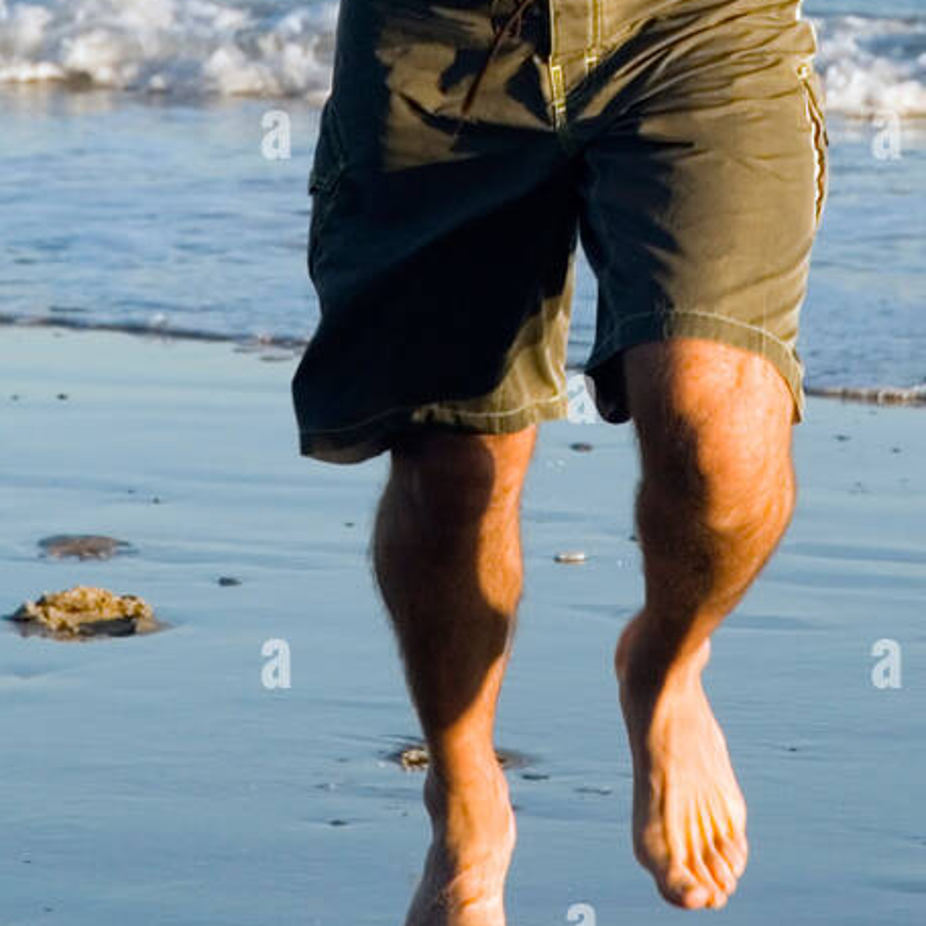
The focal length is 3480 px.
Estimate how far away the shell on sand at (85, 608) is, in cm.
548.8
